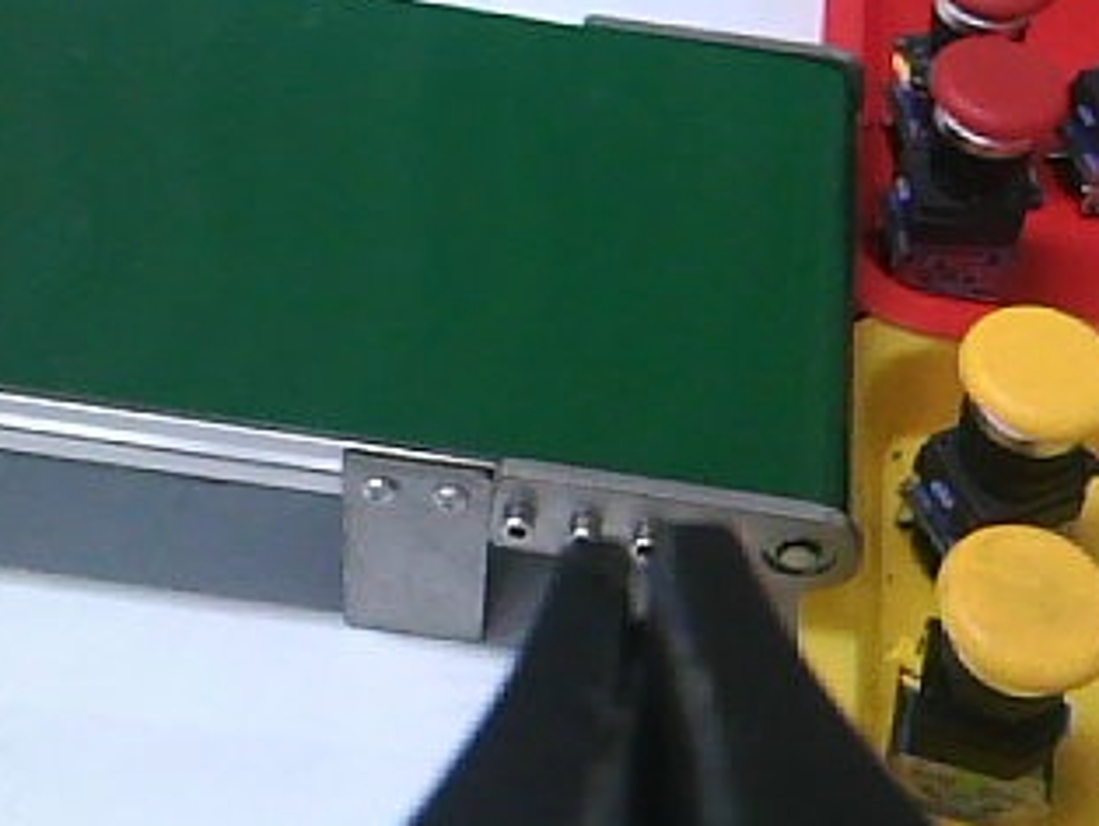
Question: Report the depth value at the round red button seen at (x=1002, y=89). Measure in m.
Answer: 0.460 m

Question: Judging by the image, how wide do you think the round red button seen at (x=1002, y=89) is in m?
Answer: 0.037 m

